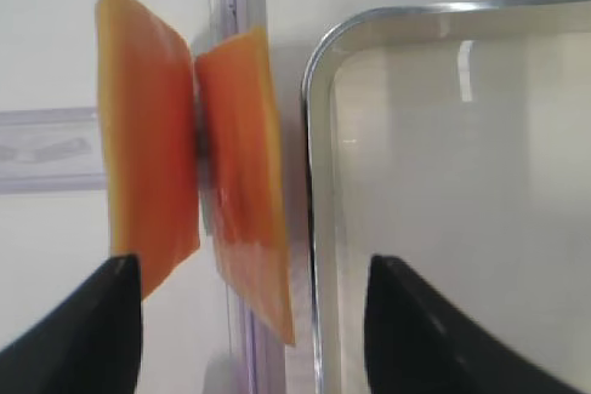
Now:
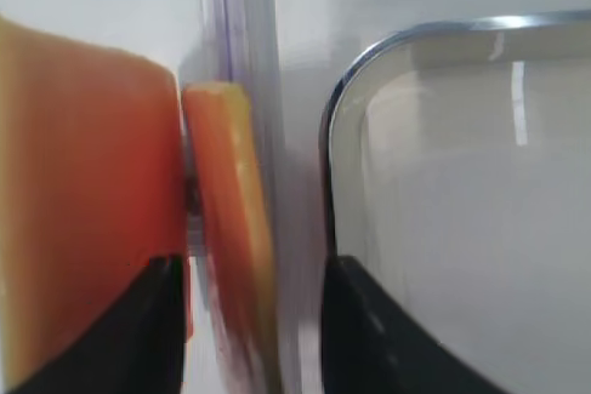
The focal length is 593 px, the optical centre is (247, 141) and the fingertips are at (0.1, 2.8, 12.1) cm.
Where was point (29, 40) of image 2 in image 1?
[126, 1]
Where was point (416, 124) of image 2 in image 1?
[377, 87]
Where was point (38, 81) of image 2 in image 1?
[129, 34]
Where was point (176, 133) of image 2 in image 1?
[191, 94]
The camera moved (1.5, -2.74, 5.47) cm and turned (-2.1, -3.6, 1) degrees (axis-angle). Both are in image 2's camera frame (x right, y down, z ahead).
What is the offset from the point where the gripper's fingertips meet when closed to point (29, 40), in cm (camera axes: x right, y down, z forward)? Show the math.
Same point in image 1: (126, 1)
Lens distortion: small
Corrected for the turn = (126, 1) rotated by (2.1, 3.6, -1) degrees = (161, -19)
Disparity in x = 161 − 29 = 132 px
Pixels from centre = 161 − 247 = -86 px
Depth = (focal length × move right − pixels from centre × move ahead) ÷ disparity = (593 × 1.5 − (-86) × 5.47) ÷ 132 = (889.5 − (-470.42)) ÷ 132 = 1359.92 ÷ 132 = 10.3 cm
Right of the camera = (x − centre x) × depth ÷ focal length = (29 − 247) × 10.3 ÷ 593 = -3.8 cm
Down from the camera = (y − centre y) × depth ÷ focal length = (40 − 141) × 10.3 ÷ 593 = -1.8 cm
Offset = (right, down, depth) − fingertips = (-3.8, -1.8, 10.3) − (0.1, 2.8, 12.1) = (-3.9, -4.6, -1.8) cm
Between the fingers? no
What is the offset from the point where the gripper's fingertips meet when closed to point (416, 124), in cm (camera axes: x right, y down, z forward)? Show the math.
Same point in image 1: (377, 87)
Lens distortion: small
Corrected for the turn = (377, 87) rotated by (2.1, 3.6, -1) degrees = (416, 61)
Disparity in y = 61 − 124 = -63 px
Pixels from centre = 61 − 141 = -80 px
Depth = (focal length × move down − pixels from centre × move ahead) ÷ disparity = (593 × (-2.74) − (-80) × 5.47) ÷ (-63) = (-1624.82 − (-437.6)) ÷ (-63) = -1187.22 ÷ (-63) = 18.8 cm
Right of the camera = (x − centre x) × depth ÷ focal length = (416 − 247) × 18.8 ÷ 593 = 5.4 cm
Down from the camera = (y − centre y) × depth ÷ focal length = (124 − 141) × 18.8 ÷ 593 = -0.5 cm
Offset = (right, down, depth) − fingertips = (5.4, -0.5, 18.8) − (0.1, 2.8, 12.1) = (5.3, -3.3, 6.7) cm
Between the fingers? no
